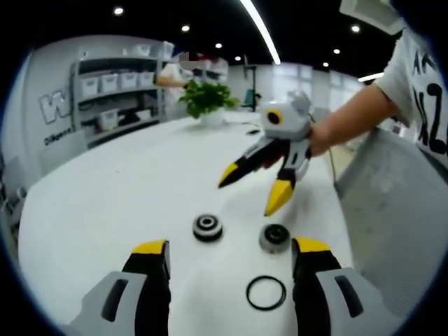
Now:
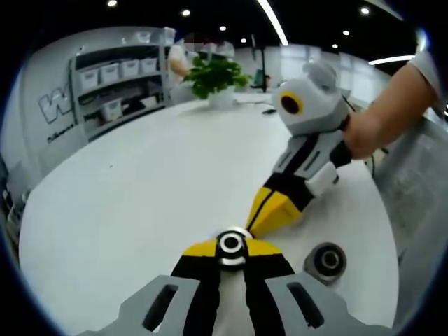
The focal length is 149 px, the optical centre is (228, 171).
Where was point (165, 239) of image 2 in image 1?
[165, 220]
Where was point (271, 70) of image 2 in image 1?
[263, 88]
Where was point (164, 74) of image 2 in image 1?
[159, 89]
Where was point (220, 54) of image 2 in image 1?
[214, 71]
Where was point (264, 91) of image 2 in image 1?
[253, 109]
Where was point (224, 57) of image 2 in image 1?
[218, 74]
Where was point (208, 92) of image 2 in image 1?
[200, 112]
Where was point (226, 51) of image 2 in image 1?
[220, 68]
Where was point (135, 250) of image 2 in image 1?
[142, 228]
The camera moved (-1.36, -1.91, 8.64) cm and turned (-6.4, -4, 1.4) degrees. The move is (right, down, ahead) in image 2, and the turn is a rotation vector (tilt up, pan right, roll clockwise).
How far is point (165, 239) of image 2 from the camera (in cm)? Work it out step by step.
In image 1: (165, 220)
Lens distortion: too large to triangulate
Depth by eye ~ 14.5 cm
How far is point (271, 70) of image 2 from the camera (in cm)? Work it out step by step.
In image 1: (263, 88)
Lens distortion: too large to triangulate
Depth by eye ~ 407.6 cm
